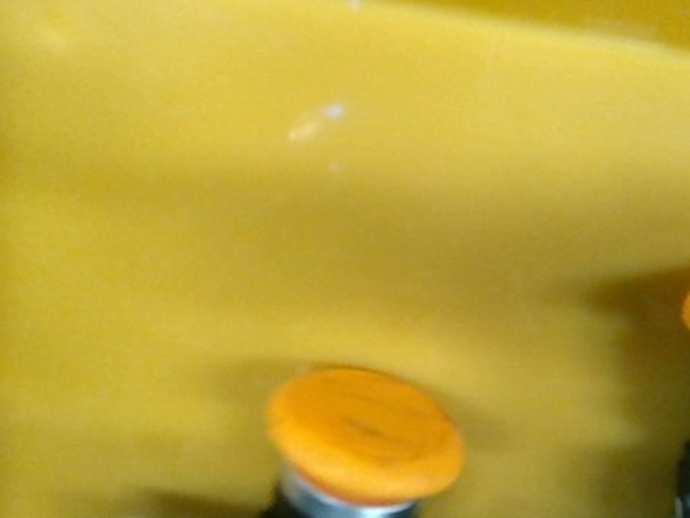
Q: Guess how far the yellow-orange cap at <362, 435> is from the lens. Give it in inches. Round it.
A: 6in
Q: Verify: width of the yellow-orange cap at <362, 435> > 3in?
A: No
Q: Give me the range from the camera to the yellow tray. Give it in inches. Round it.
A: 6in
